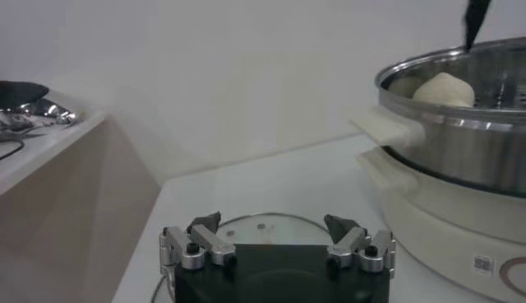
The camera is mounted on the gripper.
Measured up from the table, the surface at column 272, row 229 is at 0.0 cm.
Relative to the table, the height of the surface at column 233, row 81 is 19.7 cm.
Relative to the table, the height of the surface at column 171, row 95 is 19.7 cm.
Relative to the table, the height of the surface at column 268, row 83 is 17.4 cm.
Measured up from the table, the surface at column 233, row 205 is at 0.0 cm.
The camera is 32.8 cm above the table.
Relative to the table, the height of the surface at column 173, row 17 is 34.8 cm.
